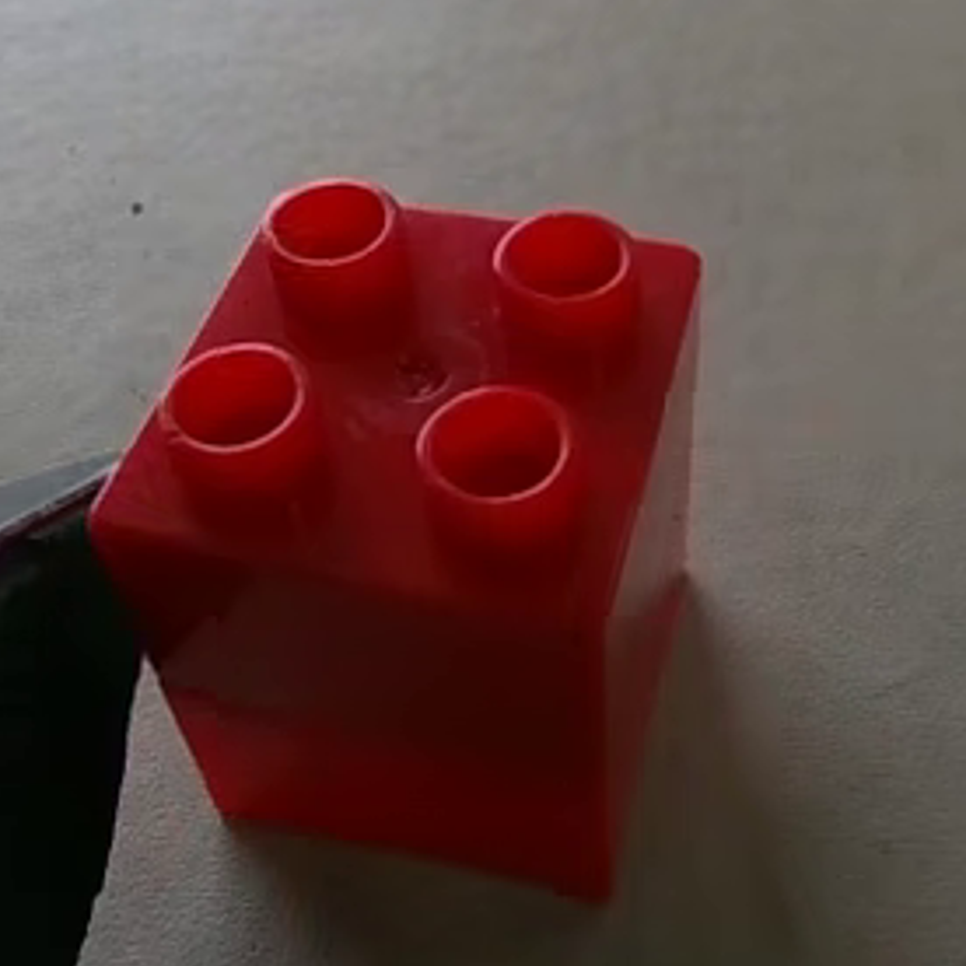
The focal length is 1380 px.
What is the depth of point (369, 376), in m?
0.09
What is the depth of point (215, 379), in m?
0.08
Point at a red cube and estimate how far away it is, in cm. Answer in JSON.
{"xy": [386, 526], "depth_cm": 8.0}
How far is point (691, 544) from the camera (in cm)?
12.4
